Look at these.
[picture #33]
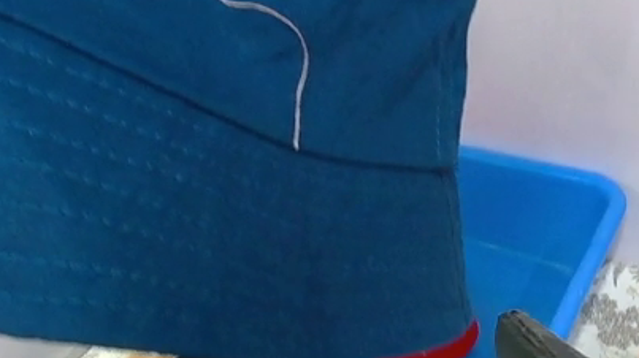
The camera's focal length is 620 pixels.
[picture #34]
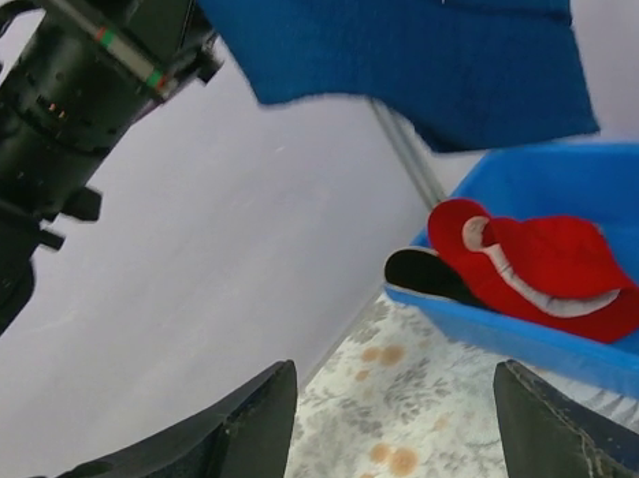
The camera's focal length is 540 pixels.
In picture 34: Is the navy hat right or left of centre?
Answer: right
